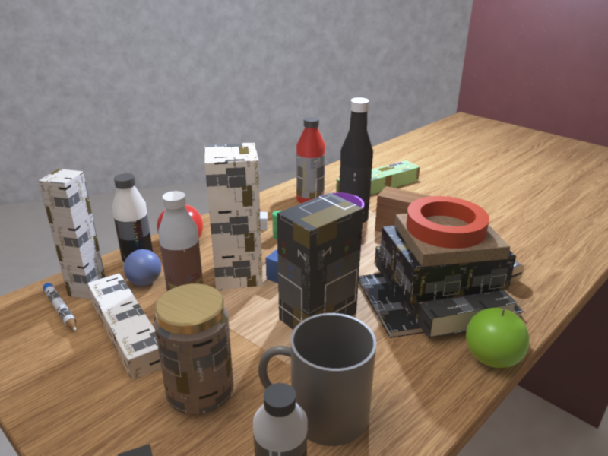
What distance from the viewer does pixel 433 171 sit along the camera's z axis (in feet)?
4.093

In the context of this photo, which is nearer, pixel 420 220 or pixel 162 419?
pixel 162 419

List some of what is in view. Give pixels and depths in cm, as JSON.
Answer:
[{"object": "mug", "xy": [327, 389], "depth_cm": 54.1}, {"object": "bottle", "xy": [280, 424], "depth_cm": 48.9}, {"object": "jar", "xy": [194, 348], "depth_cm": 56.4}]

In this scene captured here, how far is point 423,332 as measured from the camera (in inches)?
29.30

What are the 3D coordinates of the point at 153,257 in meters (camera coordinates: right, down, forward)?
(-0.232, 0.045, 0.821)

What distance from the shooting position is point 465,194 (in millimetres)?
1137

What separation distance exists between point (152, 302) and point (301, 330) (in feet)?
1.007

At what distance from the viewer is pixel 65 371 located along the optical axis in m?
0.676

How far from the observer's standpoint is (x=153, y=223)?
2.869 m

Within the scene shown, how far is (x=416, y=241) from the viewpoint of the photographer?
724 mm

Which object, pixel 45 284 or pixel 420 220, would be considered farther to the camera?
pixel 45 284

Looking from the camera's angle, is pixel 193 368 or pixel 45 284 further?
pixel 45 284

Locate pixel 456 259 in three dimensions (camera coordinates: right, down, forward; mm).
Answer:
(203, 42, 709)

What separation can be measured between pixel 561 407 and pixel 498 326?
1.363 meters

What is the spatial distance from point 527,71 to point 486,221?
937mm

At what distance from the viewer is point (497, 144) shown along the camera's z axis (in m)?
1.406

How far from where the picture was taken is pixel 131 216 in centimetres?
82.3

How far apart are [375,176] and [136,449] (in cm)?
75.1
